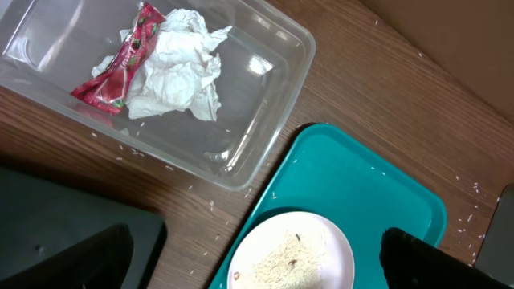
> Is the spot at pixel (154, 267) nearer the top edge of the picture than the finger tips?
no
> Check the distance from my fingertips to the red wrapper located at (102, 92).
27.9cm
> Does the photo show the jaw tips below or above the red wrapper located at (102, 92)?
below
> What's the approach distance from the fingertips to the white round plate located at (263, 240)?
19.9cm
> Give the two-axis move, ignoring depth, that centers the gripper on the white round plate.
0.7cm right / 20.9cm down
